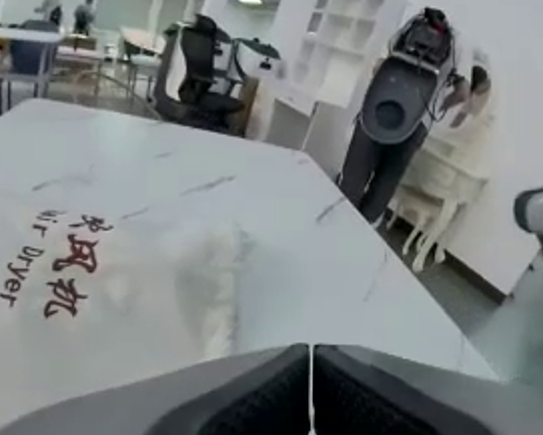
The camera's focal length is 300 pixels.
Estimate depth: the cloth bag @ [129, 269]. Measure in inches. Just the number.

9.2

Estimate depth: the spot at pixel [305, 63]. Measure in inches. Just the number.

121.7

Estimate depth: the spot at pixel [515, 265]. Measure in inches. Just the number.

68.6

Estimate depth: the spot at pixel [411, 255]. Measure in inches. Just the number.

82.0

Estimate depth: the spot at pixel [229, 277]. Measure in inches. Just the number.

10.7

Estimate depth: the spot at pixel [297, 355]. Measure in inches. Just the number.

3.9

